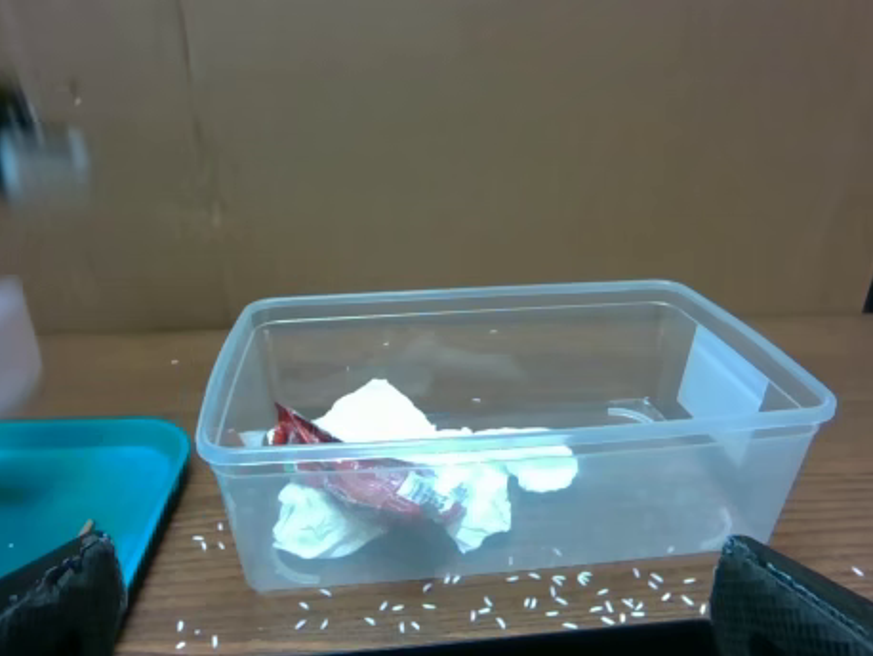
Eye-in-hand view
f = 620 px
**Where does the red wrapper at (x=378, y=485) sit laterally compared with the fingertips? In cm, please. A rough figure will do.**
Around 2 cm left.

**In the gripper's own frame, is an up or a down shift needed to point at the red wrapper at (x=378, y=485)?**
It's down.

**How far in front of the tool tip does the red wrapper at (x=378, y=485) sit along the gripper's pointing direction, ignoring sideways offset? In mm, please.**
About 167 mm along the axis.

